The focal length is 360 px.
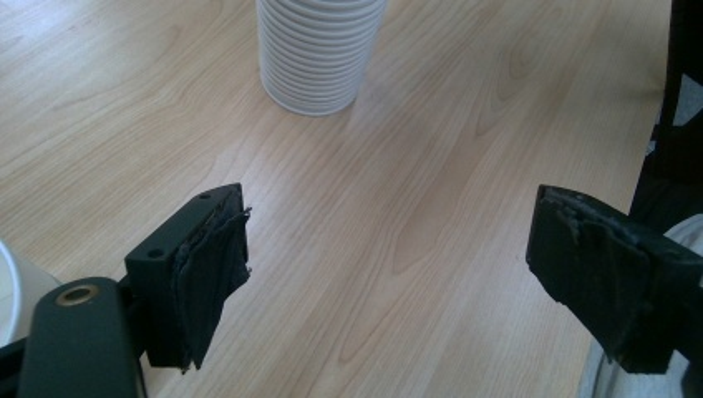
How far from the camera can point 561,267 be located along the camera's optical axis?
0.289ft

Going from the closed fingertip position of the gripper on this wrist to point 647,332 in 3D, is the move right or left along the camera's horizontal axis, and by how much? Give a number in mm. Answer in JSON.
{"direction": "right", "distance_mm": 47}

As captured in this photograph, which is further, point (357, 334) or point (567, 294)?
point (357, 334)

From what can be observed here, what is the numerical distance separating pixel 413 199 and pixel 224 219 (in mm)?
169

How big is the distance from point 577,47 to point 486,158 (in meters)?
0.178

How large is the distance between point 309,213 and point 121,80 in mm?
151

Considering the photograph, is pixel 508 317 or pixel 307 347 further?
pixel 508 317

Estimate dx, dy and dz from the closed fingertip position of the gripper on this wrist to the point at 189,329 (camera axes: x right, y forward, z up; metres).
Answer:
(-0.041, -0.042, -0.023)

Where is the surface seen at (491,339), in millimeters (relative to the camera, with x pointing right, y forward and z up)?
(83, 213, -83)

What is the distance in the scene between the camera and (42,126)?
210mm

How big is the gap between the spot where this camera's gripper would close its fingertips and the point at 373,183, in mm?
128

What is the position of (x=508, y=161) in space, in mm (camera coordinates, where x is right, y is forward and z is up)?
(117, 268, 28)

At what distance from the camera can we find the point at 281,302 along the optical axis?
0.198 m

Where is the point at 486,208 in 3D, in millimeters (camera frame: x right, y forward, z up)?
(93, 248, -6)

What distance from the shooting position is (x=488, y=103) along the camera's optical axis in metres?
0.287

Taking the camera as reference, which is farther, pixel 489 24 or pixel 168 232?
pixel 489 24

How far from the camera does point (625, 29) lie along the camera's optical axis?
14.40 inches

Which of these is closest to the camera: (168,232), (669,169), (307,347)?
(168,232)

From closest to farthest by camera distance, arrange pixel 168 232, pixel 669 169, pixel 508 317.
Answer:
pixel 168 232 → pixel 508 317 → pixel 669 169

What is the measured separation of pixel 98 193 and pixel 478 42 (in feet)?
1.011

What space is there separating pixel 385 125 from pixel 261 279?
136 millimetres

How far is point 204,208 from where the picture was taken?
0.083 m

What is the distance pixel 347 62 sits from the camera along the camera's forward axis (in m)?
0.212

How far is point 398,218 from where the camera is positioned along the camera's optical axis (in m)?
0.232

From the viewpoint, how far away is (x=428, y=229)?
23.3 centimetres

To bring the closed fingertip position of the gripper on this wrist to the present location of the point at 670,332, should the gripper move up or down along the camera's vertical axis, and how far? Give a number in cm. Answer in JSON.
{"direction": "down", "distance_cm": 2.3}

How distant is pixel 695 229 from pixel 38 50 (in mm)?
466
